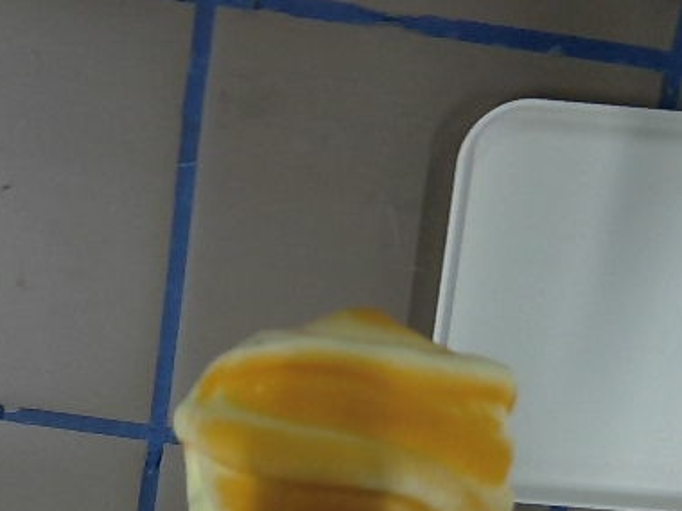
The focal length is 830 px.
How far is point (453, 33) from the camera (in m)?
0.414
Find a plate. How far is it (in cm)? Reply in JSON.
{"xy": [641, 253], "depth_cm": 44.0}
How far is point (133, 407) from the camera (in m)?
0.471
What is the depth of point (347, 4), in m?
0.411
